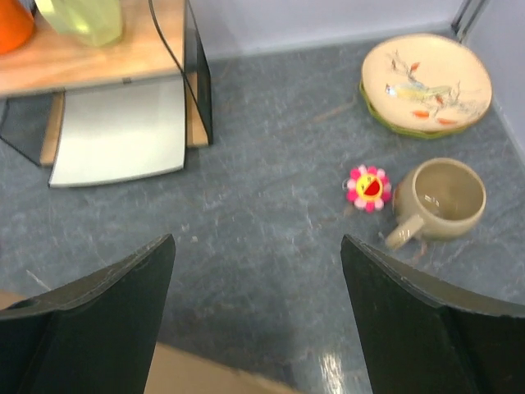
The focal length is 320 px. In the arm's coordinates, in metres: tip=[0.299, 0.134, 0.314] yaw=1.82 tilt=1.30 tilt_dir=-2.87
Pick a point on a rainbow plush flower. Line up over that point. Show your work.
Rainbow plush flower: pixel (369, 186)
Spot straight below the gripper: (281, 310)
Gap right in the image ≈ 0.135 m
Gap up in the image ≈ 0.165 m
Image right, in the arm's axes = (cos(yaw), sin(yaw)) = (cos(1.82), sin(1.82)) = (-0.247, 0.969)
Image up, in the arm's axes = (-sin(yaw), cos(yaw)) = (-0.969, -0.247)
Move = gap right × image right + gap up × image up = 0.135 × (-0.247, 0.969) + 0.165 × (-0.969, -0.247) = (-0.193, 0.090) m
Target = tip + move = (0.299, 0.134) + (-0.193, 0.090) = (0.106, 0.224) m
Length of the move = √((-0.193)² + 0.090²) = 0.213 m
Lined up before moving (within 0.02 m)? 0.213 ≥ 0.02, so no
